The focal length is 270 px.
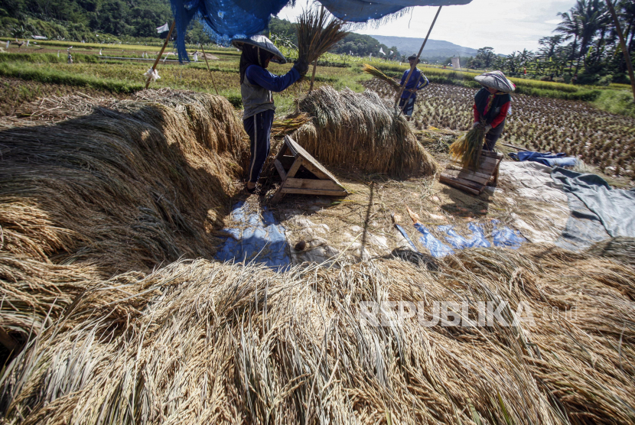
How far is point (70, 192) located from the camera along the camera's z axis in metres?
1.74

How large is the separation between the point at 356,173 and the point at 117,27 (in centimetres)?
7208

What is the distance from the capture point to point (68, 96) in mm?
3121

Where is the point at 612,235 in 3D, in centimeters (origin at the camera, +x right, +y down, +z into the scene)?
(412, 31, 371)

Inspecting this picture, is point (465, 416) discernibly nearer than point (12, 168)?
Yes

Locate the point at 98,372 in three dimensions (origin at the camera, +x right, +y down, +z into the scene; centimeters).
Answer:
(-81, 59, 98)

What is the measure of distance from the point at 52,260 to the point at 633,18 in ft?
123

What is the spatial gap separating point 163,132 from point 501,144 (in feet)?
26.7

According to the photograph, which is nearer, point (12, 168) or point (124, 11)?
point (12, 168)

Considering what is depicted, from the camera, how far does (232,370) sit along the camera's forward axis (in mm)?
1099

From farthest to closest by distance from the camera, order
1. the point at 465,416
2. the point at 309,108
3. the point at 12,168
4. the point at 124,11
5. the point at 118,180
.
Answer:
the point at 124,11
the point at 309,108
the point at 118,180
the point at 12,168
the point at 465,416

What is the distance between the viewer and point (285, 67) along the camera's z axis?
1664cm

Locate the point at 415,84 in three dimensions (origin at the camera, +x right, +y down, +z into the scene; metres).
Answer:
(2.36, -3.10, 6.44)

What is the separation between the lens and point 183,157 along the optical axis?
10.5 ft

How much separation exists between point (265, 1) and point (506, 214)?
14.3ft

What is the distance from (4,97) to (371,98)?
7163 mm

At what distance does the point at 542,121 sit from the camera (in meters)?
10.7

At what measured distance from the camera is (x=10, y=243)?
1252mm

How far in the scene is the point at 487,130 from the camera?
4.48 meters

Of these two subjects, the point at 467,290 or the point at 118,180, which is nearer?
the point at 467,290

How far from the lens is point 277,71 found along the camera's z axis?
1470cm

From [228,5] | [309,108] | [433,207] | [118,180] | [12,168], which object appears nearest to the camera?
[12,168]

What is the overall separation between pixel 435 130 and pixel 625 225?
16.0 feet
